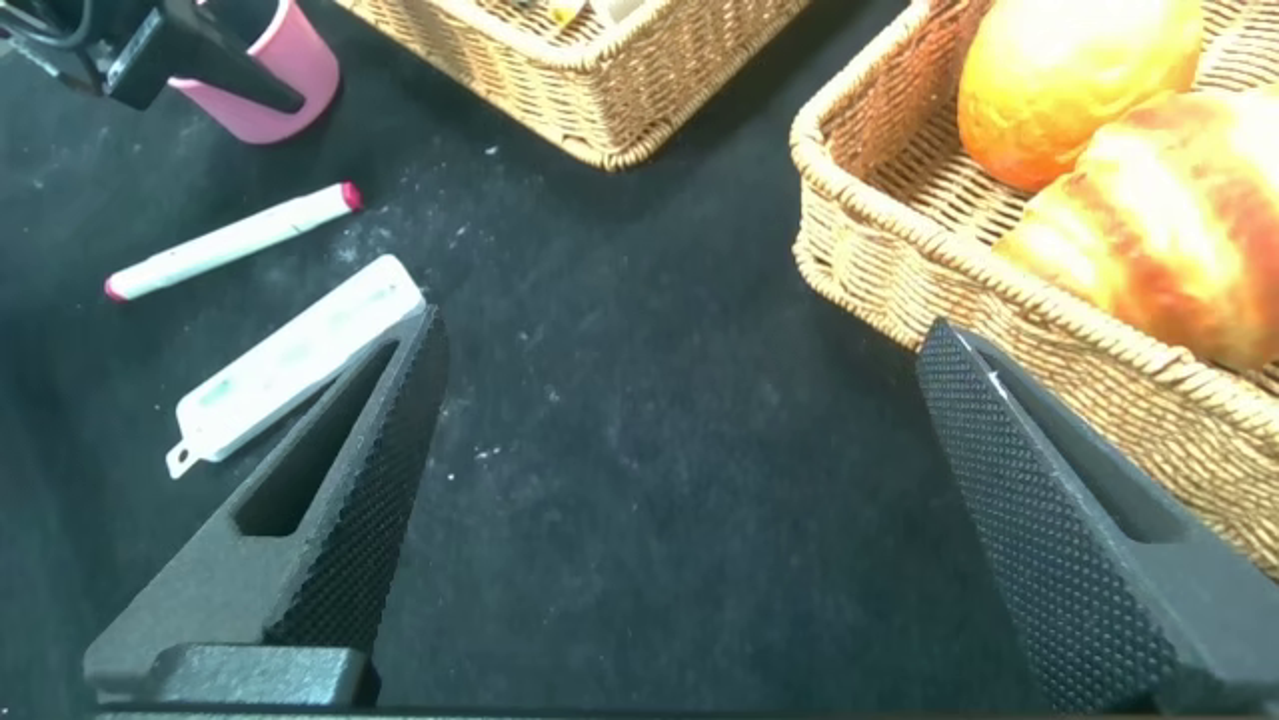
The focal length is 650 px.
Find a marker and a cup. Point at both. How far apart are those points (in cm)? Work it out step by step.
Marker: pixel (308, 211), depth: about 35.3 cm
Cup: pixel (290, 51), depth: about 36.8 cm
Offset in the image plane: about 9.8 cm
Depth offset = 36.8 - 35.3 = 1.5 cm
Distance = sqrt(offset in the image plane^2 + depth offset^2) = sqrt(9.8^2 + 1.5^2) = 9.9 cm
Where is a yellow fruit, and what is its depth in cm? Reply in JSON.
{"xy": [1072, 59], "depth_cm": 20.6}
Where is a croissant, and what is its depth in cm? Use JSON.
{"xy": [1148, 231], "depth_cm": 18.4}
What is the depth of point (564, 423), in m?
0.27
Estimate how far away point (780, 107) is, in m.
0.32
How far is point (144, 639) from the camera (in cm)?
6.5
